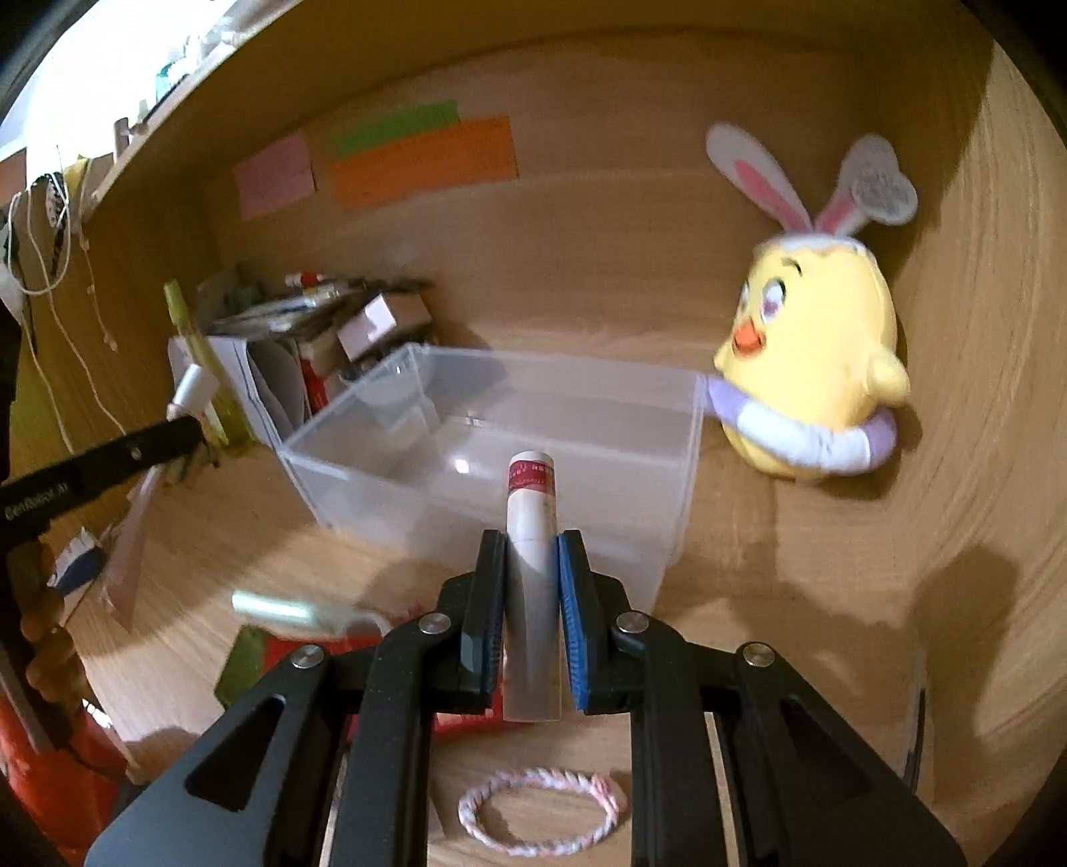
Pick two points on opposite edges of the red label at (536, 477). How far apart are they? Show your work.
Physical span ≈ 1.4 cm
Edge pixels: (509, 477), (554, 478)
Span in the image = √((554 − 509)² + (478 − 477)²) = 45 px
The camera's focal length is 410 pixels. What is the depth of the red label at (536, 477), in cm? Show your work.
Depth = focal length × physical span ÷ span in the image = 410 × 1.4 ÷ 45 = 12.8 cm
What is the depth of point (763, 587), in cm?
20.9
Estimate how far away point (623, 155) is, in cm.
28.1
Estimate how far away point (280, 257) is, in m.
0.430
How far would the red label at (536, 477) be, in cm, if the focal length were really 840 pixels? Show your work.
Depth = focal length × physical span ÷ span in the image = 840 × 1.4 ÷ 45 = 26.1 cm
